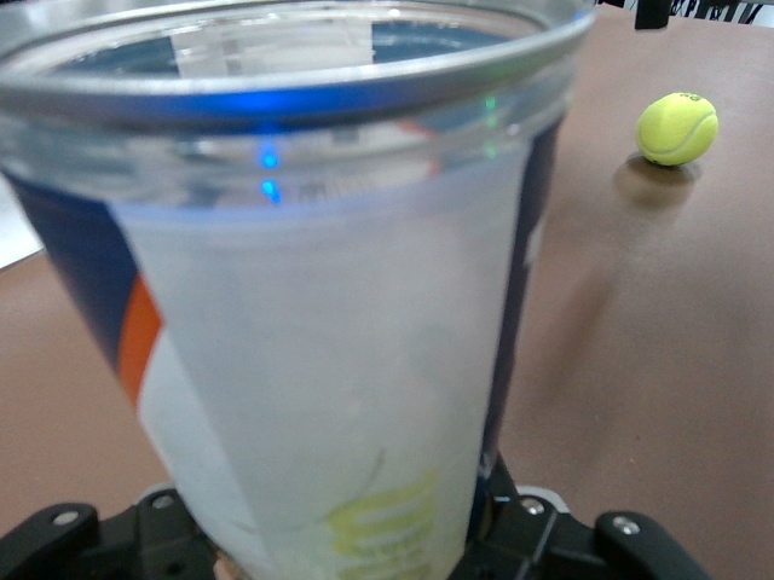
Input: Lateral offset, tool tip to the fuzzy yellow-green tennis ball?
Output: 27.8 centimeters to the right
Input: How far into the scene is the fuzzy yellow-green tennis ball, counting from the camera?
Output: 43.2 centimeters
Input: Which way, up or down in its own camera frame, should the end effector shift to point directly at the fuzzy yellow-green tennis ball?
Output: Up
